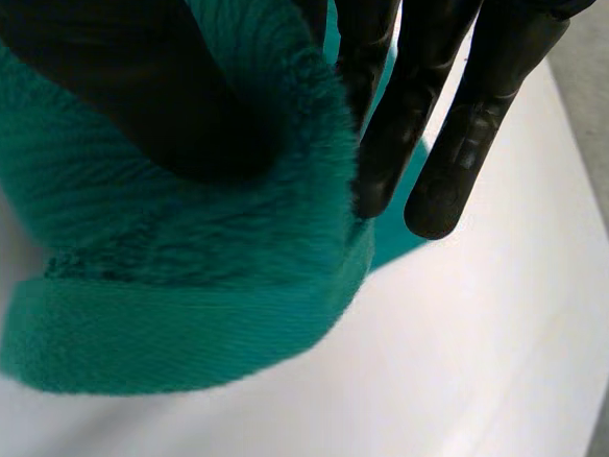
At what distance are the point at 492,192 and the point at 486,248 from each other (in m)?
0.06

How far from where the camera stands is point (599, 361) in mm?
468

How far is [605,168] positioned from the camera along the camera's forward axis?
545mm

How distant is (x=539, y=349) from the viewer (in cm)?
37.3

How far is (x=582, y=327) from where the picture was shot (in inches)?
17.78

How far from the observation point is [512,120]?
43.8cm

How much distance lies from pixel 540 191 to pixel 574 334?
6.17 inches

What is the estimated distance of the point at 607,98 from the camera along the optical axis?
51.8 centimetres

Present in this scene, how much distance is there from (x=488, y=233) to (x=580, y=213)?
0.819ft

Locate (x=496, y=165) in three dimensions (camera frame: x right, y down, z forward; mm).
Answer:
(184, -60, 391)

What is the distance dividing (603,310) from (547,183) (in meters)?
0.18

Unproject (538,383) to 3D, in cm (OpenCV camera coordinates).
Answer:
(20.8, 13.8, 36.2)

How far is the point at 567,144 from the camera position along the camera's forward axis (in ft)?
1.75

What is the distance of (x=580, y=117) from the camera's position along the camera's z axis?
1.785ft

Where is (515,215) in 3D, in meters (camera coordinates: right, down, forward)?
(0.205, -0.013, 0.395)

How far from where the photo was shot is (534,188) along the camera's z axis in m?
0.44
